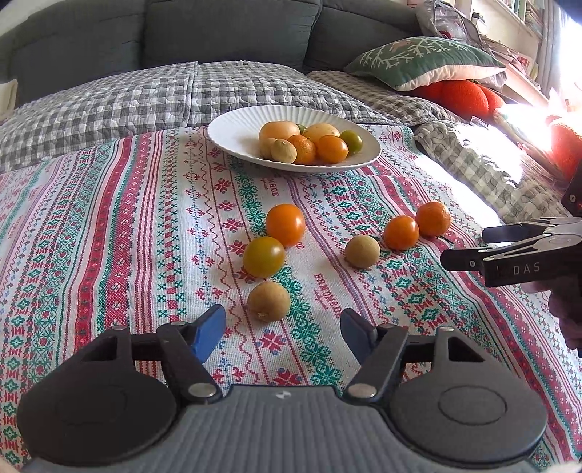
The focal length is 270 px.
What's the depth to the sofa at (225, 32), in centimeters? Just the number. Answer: 64.9
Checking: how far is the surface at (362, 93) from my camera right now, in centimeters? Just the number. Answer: 56.6
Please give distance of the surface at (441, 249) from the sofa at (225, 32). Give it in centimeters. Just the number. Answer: 87.7
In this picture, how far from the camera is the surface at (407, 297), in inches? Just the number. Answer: 7.6
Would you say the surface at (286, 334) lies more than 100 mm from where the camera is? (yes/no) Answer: Yes.
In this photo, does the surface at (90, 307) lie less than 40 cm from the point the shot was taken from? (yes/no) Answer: Yes.
